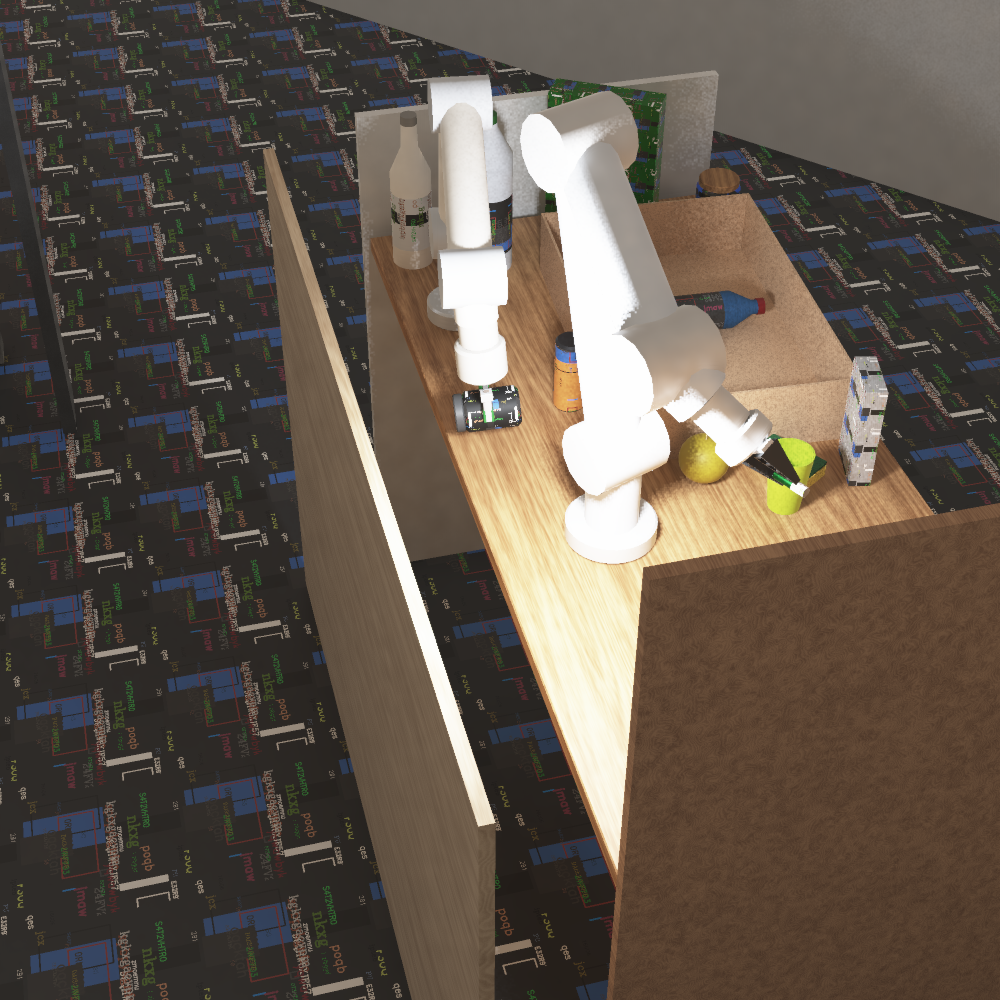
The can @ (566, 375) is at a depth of 2.7 meters.
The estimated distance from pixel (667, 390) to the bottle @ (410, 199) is 1.1 meters.
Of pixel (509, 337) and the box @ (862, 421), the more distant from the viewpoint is pixel (509, 337).
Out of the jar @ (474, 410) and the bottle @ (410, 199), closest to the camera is the jar.
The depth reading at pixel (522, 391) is 2.8 meters.
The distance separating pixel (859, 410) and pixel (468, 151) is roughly 0.7 meters.
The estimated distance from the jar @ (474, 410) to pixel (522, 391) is 0.2 meters.
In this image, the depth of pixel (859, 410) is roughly 2.5 meters.
